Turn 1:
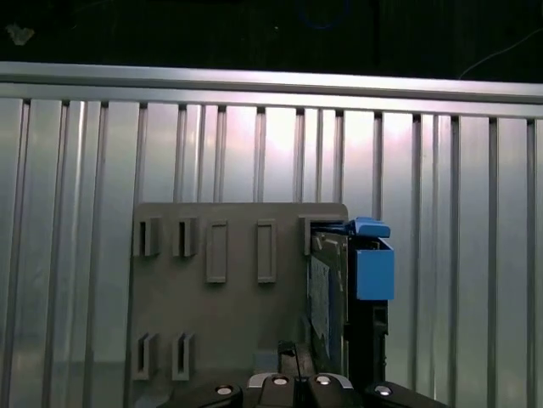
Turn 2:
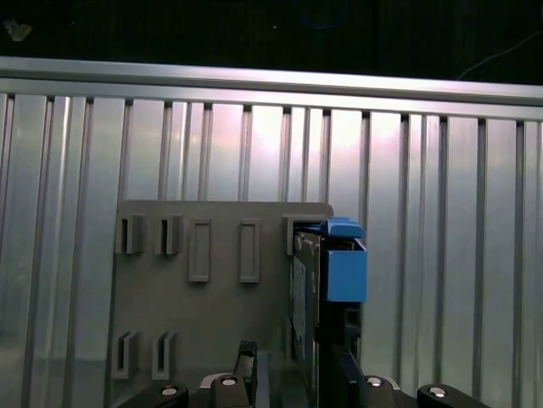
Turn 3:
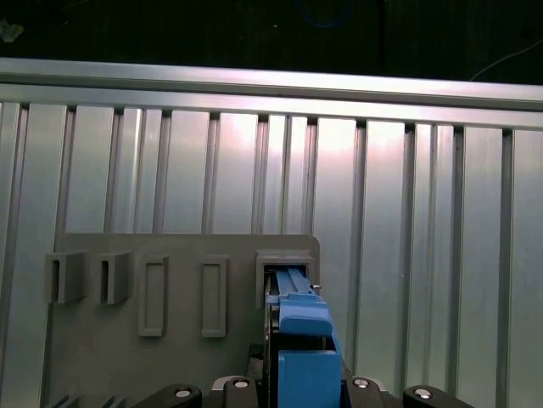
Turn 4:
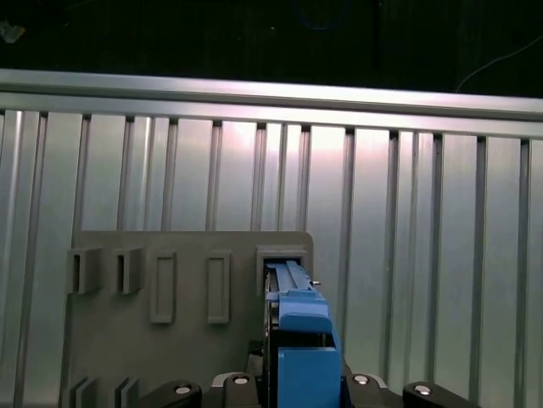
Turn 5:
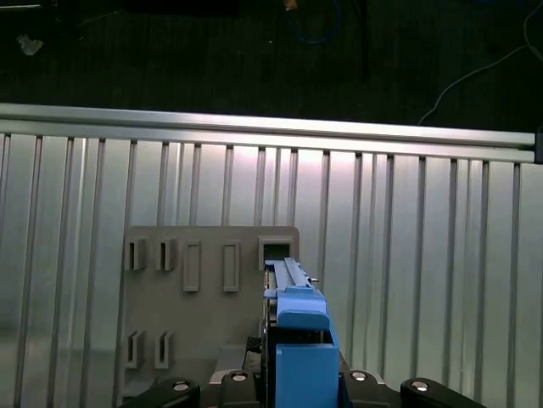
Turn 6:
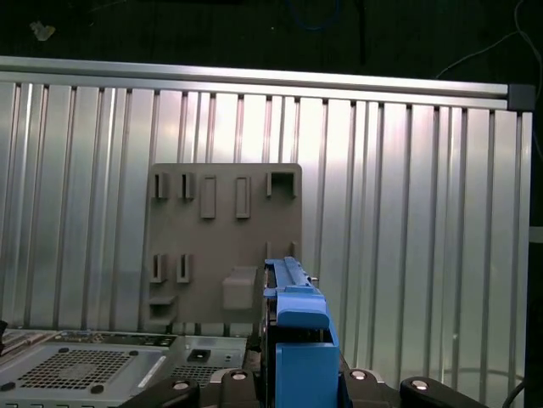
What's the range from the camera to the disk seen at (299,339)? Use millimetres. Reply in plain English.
I'd estimate 114 millimeters.
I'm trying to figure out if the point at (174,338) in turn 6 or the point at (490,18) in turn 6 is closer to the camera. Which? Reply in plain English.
It looks like the point at (174,338) in turn 6 is nearer.
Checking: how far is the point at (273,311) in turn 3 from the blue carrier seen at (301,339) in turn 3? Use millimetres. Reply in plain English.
18 millimeters
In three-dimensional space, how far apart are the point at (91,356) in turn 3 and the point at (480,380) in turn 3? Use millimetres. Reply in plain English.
About 304 millimeters, straight-line.
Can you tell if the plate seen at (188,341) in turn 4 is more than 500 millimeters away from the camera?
no
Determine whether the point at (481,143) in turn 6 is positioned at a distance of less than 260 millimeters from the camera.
no
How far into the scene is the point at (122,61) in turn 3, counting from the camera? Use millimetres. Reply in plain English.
Roughly 1096 millimeters.
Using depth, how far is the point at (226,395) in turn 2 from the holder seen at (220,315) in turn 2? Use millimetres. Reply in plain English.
Estimated: 225 millimeters.
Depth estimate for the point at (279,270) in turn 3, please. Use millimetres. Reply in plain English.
The depth is 221 millimeters.
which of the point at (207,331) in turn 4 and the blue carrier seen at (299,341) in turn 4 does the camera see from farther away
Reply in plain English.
The point at (207,331) in turn 4 is further away.
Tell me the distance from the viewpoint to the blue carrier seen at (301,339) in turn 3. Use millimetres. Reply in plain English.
Its depth is about 110 millimeters.
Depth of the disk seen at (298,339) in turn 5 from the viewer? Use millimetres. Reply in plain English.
Roughly 115 millimeters.
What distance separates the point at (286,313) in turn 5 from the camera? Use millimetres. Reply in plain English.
Looks like 113 millimeters.
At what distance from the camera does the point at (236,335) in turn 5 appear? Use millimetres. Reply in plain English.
Estimated at 396 millimeters.
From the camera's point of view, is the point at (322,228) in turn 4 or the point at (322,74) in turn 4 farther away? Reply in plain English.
The point at (322,74) in turn 4, it's more distant.
